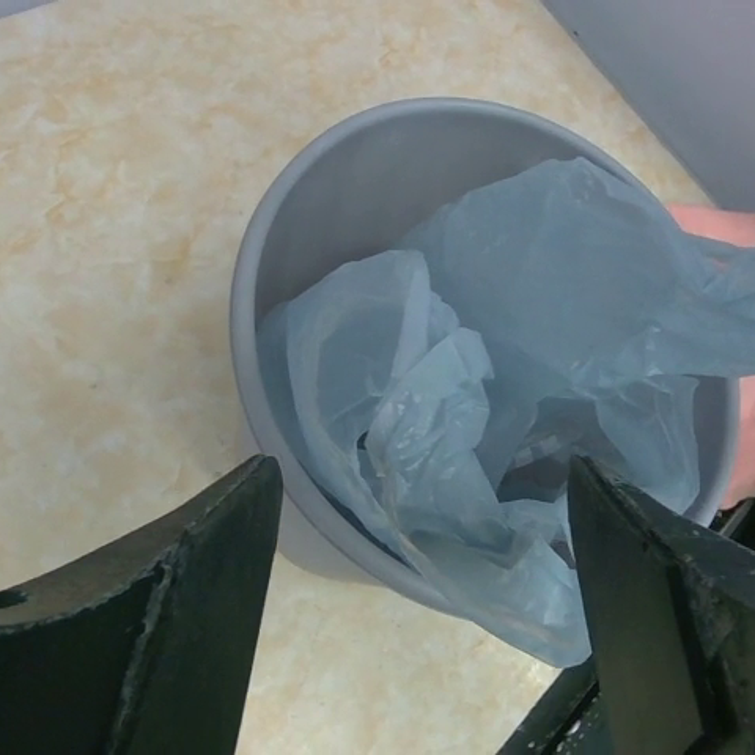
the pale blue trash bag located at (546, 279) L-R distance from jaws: 4.6cm right
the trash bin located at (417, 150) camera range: 34.2cm
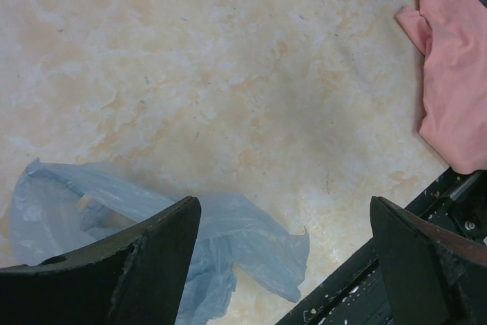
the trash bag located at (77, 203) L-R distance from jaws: 12.4cm left
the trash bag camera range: 17.7cm
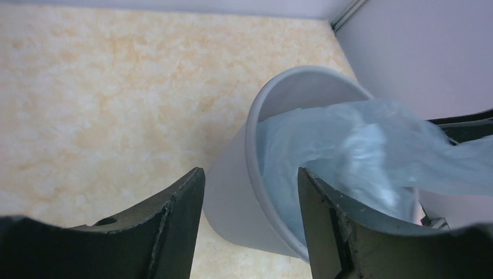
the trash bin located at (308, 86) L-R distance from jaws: 7.9cm right
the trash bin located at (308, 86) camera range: 34.2cm
